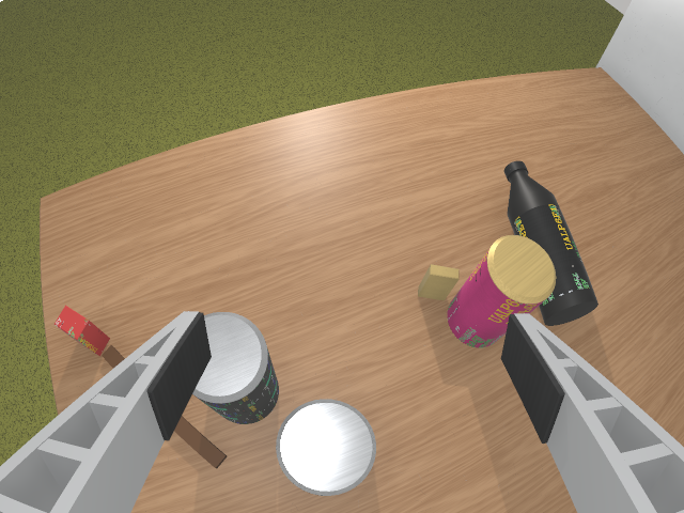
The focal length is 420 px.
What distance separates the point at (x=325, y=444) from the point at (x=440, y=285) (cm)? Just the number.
19.1
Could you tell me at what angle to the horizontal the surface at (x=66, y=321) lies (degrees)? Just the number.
0
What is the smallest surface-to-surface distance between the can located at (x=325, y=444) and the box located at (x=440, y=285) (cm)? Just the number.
14.2
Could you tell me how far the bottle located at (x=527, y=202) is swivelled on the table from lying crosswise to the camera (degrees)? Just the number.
83
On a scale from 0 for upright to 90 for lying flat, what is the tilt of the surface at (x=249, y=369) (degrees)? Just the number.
90
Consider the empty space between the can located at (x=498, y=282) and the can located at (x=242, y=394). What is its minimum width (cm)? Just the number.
18.2
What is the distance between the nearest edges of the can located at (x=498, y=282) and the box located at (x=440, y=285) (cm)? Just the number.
0.7
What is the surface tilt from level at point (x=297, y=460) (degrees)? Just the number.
0
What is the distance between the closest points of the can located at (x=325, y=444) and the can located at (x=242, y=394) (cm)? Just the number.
1.7
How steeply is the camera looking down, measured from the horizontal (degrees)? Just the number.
60
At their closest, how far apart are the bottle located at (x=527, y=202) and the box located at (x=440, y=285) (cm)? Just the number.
9.8
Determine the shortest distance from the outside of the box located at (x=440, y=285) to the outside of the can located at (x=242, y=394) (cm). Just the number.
16.9
